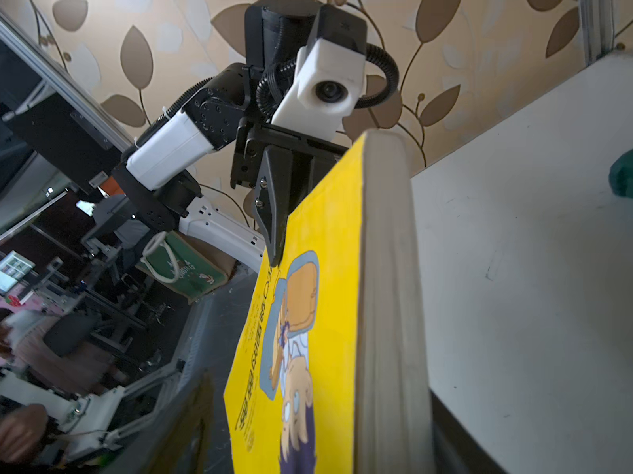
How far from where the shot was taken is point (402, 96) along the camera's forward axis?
66.9 centimetres

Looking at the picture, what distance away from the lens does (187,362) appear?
2.367 ft

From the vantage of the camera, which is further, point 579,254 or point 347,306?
point 579,254

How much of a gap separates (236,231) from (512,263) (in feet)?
1.458

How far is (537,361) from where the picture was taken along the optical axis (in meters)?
0.336

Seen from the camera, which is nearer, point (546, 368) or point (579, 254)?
point (546, 368)

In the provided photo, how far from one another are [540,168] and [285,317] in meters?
0.575

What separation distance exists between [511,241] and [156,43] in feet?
2.584

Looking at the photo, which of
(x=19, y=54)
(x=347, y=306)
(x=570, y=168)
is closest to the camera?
(x=347, y=306)

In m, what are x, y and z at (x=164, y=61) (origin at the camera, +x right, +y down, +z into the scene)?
(-0.349, -0.377, 0.577)

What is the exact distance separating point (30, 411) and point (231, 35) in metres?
1.045

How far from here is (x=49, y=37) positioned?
1.748 ft

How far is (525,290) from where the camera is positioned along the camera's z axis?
0.391 metres

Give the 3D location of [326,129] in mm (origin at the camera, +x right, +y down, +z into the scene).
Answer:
(7, -76, 200)

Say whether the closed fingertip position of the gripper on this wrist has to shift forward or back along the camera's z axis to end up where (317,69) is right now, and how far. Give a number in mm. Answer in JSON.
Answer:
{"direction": "forward", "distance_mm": 57}

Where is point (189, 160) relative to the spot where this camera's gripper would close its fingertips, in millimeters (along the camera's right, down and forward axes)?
(-161, -142, 238)

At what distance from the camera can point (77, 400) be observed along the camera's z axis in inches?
29.61

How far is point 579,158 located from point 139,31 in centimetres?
87.4

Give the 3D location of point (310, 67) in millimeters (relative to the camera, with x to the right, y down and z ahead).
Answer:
(-4, -96, 159)

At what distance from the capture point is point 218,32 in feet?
1.830

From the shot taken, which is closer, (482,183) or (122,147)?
(482,183)

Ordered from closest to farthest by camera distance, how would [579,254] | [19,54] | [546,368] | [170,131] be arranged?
1. [170,131]
2. [546,368]
3. [579,254]
4. [19,54]

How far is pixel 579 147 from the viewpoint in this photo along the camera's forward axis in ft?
1.586

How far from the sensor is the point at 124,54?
1.844ft

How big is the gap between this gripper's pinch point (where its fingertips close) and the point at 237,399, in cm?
10.2

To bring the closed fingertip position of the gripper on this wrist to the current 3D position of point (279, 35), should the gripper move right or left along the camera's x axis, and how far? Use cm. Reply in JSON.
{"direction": "left", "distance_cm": 2.7}
